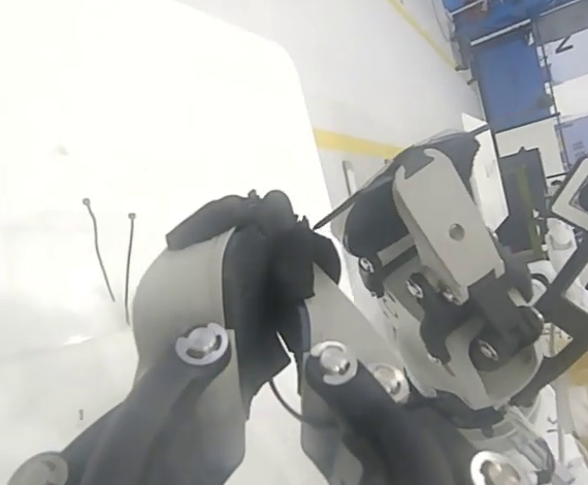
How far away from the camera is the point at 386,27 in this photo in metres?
3.65

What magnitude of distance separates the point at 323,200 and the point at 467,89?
5906 mm

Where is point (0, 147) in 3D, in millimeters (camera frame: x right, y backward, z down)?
(-216, -330, -70)

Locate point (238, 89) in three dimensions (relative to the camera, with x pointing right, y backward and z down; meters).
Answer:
(-0.075, -0.613, -0.205)

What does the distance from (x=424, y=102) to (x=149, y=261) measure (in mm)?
4168

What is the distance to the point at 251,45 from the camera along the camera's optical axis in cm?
65.7

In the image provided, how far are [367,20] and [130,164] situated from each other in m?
3.35

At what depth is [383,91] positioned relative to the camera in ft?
10.95

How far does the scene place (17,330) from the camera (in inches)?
12.31

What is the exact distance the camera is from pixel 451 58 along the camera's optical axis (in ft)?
17.70

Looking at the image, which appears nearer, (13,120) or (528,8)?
(13,120)

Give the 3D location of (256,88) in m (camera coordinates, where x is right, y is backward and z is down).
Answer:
(-0.055, -0.651, -0.219)

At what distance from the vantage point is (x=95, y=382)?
354 mm

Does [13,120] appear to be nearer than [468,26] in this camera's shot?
Yes

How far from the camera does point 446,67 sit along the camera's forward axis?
515.2 centimetres

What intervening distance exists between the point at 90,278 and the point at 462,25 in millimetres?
6417

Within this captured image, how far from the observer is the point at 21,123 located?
0.35 meters

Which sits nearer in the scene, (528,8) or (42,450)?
(42,450)

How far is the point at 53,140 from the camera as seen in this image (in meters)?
0.37

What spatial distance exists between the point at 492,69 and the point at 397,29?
8.448 feet

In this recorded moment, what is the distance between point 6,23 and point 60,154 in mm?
107
